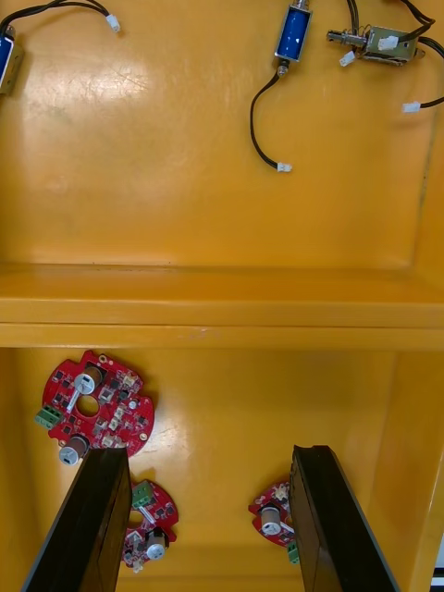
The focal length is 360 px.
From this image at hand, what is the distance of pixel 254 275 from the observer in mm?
254

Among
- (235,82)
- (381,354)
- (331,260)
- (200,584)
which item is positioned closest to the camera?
(235,82)

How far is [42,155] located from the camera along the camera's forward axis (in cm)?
24.1

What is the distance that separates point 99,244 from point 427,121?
0.785 ft

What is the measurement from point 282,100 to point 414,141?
95 mm

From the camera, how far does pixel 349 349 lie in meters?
0.214

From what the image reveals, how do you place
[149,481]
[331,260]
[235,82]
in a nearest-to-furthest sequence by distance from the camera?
[235,82] < [331,260] < [149,481]

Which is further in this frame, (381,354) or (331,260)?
(381,354)

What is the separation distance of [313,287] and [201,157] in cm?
11.3

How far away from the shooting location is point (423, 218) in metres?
0.257

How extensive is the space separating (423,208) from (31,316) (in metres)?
0.267

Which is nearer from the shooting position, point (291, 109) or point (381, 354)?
point (291, 109)

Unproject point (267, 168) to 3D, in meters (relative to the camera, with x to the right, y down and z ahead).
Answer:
(0.037, -0.080, 0.247)

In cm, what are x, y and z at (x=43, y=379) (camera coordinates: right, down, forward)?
(-13.5, 7.3, 28.6)

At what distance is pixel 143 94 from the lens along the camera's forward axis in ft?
0.762

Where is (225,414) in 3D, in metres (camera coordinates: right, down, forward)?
(0.010, 0.105, 0.298)

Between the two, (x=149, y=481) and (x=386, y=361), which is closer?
(x=386, y=361)

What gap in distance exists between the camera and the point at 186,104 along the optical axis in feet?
0.769

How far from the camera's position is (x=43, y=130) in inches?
9.33

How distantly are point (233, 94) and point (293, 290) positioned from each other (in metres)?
0.132

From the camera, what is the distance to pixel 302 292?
0.220 meters

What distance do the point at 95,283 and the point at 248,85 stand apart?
0.524ft

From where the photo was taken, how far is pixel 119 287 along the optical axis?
222mm
